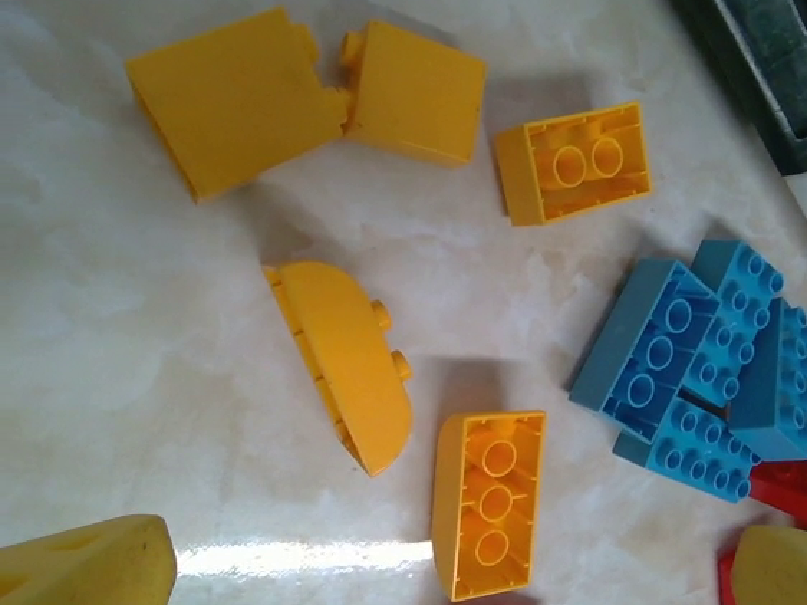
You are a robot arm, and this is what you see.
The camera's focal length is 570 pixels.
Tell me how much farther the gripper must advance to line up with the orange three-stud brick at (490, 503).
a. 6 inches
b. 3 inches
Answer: b
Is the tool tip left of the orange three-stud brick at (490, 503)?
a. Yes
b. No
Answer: a
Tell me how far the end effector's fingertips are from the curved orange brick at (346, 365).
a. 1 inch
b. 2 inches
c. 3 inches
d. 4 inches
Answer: c
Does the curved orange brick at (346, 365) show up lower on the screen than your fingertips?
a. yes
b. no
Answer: b
